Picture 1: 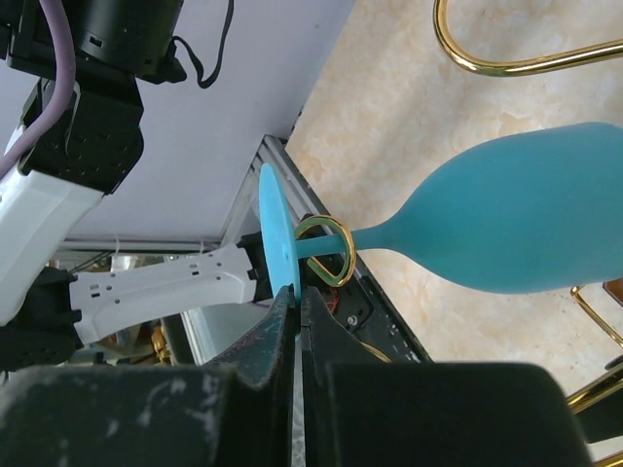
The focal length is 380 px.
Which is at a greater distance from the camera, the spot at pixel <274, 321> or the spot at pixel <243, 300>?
The spot at pixel <243, 300>
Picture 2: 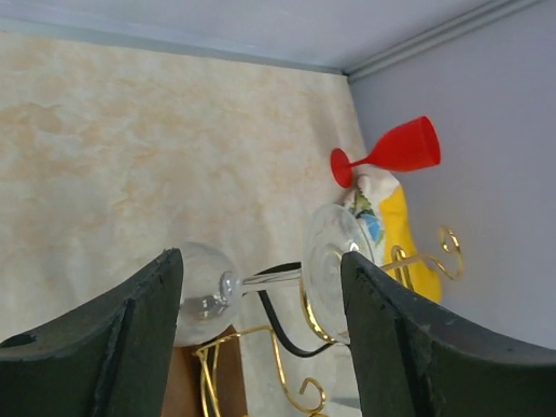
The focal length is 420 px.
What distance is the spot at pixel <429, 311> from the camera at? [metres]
0.093 meters
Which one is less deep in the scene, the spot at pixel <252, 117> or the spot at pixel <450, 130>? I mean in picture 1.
The spot at pixel <450, 130>
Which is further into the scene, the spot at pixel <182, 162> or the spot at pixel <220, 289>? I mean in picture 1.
The spot at pixel <182, 162>
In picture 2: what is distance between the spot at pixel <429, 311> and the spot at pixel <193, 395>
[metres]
0.383 meters
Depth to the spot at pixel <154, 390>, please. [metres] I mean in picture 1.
0.032 meters
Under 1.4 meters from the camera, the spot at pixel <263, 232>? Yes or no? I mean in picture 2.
Yes
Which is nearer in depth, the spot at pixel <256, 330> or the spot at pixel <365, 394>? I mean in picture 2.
The spot at pixel <365, 394>
